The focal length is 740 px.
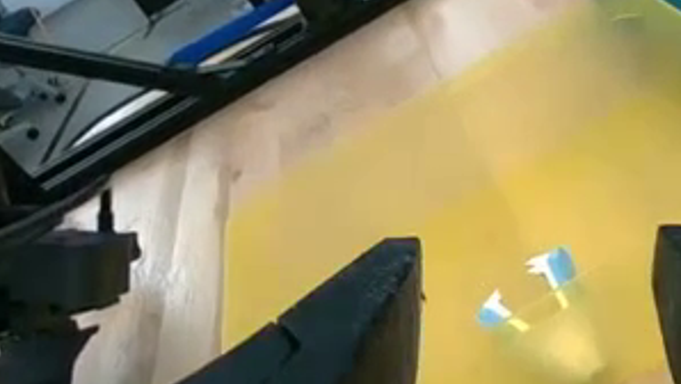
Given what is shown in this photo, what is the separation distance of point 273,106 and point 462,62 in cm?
20.6

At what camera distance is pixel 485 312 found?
0.310 metres

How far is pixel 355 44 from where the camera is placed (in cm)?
69.5

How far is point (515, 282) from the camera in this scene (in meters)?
0.353

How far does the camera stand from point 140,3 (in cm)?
408.8

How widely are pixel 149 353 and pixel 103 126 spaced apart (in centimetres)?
41.9

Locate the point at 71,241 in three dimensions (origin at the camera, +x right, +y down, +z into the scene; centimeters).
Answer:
(-13.4, 2.4, 40.9)

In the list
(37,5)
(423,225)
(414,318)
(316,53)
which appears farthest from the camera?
(37,5)

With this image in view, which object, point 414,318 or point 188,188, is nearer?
point 414,318

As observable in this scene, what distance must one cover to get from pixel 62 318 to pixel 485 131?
255 mm

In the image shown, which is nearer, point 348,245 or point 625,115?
point 625,115

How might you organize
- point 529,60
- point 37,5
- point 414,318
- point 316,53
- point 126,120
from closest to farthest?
point 414,318 < point 529,60 < point 316,53 < point 126,120 < point 37,5

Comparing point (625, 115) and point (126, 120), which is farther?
point (126, 120)

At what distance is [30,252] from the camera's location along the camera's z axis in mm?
400

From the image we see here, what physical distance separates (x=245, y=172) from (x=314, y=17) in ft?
0.618

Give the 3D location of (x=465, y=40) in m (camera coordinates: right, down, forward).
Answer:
(0.100, -0.121, 0.579)

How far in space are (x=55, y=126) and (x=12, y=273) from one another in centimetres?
402.9

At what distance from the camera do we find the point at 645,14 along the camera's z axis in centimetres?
36.2

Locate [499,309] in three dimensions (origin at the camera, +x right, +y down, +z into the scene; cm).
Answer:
(6.7, 4.9, 30.9)

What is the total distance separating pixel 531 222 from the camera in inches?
14.90

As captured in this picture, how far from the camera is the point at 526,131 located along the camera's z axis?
409 millimetres

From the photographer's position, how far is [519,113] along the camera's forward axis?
0.404 meters

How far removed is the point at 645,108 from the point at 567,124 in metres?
0.044
